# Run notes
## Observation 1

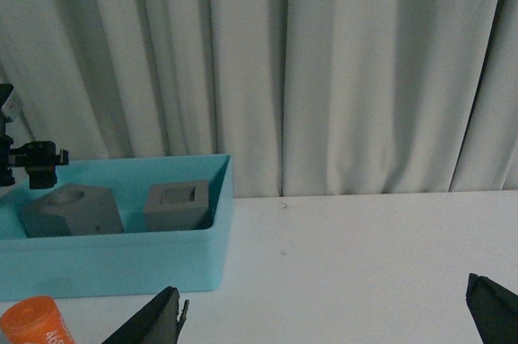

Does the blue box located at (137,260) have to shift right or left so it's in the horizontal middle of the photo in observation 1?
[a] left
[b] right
b
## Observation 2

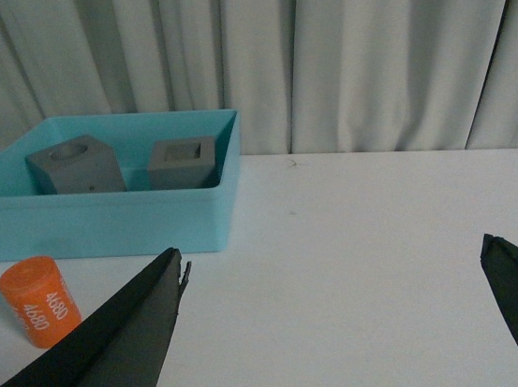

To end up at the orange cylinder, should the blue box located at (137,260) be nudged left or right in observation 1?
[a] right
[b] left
b
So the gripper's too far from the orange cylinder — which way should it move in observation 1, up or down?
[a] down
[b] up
a
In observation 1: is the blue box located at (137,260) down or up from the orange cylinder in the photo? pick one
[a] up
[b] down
a
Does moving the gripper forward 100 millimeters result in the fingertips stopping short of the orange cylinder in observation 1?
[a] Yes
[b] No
a
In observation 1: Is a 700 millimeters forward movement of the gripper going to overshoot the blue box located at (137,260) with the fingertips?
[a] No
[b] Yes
b
